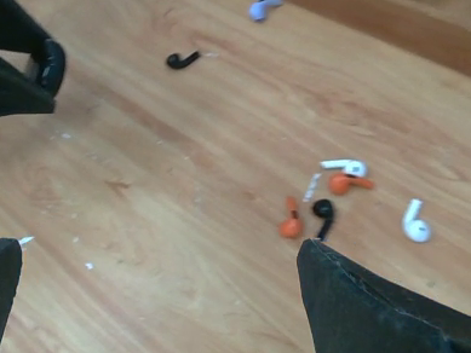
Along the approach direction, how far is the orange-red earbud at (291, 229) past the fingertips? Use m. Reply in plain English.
0.123 m more.
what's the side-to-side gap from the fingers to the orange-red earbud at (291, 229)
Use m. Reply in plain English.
0.090 m right, roughly.
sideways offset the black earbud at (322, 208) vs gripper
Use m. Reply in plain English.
My estimate is 0.115 m right.
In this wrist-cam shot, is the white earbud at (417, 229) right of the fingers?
Yes.
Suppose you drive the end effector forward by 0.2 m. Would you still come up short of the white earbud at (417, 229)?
No.
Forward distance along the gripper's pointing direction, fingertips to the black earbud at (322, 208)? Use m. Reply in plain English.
0.138 m from the fingertips.
